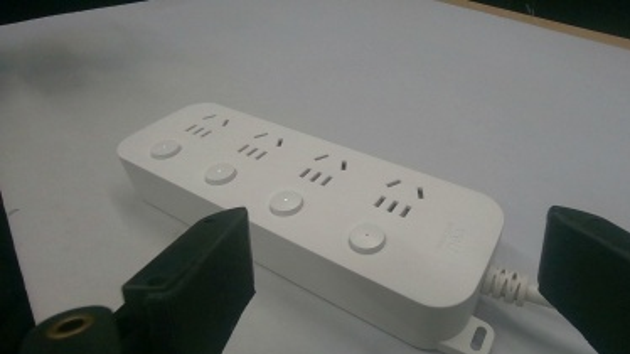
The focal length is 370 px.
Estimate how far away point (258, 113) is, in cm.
28.8
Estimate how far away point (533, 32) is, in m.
0.415
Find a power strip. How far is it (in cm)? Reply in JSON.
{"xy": [312, 203], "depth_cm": 16.6}
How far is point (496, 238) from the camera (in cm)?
14.8
